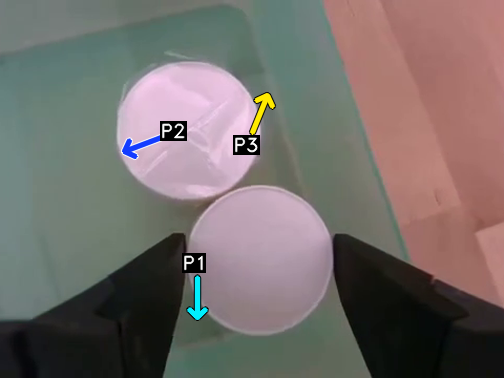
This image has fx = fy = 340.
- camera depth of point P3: 19 cm
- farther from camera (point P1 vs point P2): point P1
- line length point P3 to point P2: 11 cm
